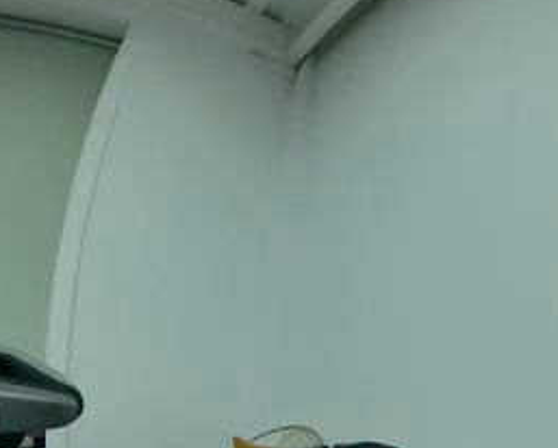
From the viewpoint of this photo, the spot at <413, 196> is 124 cm away.
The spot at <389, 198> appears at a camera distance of 136 cm.
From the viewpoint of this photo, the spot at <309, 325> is 159 cm away.
